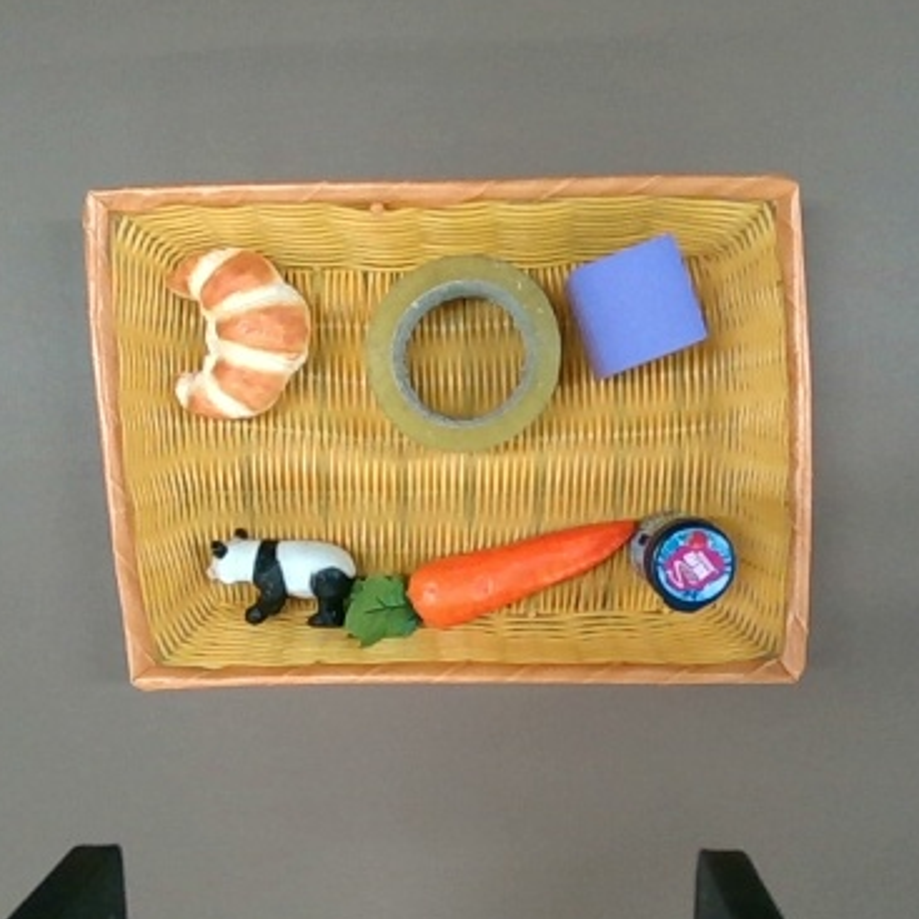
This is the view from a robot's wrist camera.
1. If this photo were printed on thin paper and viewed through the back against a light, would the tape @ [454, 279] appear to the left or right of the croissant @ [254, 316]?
Left.
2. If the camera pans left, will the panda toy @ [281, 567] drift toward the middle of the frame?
Yes.
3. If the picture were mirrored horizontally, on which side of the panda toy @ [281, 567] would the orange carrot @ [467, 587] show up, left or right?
Left.
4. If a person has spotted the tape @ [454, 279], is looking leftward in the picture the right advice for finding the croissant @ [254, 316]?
Yes.
